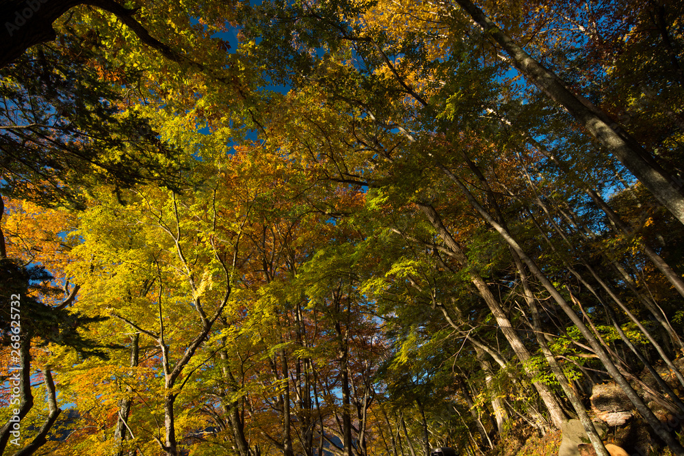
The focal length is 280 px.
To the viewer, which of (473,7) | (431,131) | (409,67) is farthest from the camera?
(409,67)

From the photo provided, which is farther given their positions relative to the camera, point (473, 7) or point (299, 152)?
point (299, 152)

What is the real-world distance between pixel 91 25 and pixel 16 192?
249 cm

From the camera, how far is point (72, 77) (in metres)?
3.05

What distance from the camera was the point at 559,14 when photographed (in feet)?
30.2

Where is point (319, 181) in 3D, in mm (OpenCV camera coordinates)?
(-724, -1469, 8719)

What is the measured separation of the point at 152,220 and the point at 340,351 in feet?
21.8

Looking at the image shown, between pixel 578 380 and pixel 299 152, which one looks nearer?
pixel 299 152

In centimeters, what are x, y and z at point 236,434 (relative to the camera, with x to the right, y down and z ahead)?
(-268, 524, 701)

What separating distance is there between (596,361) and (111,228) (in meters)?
17.6

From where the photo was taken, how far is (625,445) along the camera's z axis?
8.48m

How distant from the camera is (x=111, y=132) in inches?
133

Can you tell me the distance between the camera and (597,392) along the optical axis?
1013 centimetres

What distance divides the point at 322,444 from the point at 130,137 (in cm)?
905

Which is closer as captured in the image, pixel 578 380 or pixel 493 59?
pixel 493 59

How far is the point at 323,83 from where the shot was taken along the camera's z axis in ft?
25.4

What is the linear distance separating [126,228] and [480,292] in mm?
10128

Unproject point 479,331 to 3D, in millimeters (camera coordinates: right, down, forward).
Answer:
(4926, 3734, 9914)

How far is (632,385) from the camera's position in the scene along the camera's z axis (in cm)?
973

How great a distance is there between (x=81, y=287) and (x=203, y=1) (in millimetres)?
7849

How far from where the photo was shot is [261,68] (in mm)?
6027

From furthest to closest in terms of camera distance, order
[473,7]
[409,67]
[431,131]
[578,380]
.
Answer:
[578,380] → [409,67] → [431,131] → [473,7]

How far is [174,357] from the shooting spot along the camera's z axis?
834cm
